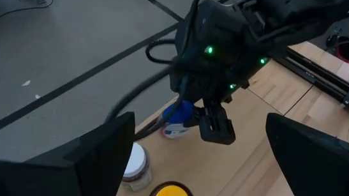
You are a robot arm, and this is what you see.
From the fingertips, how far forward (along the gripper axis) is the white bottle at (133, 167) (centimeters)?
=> Approx. 15.1 cm.
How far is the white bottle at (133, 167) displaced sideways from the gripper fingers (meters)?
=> 0.088 m left.
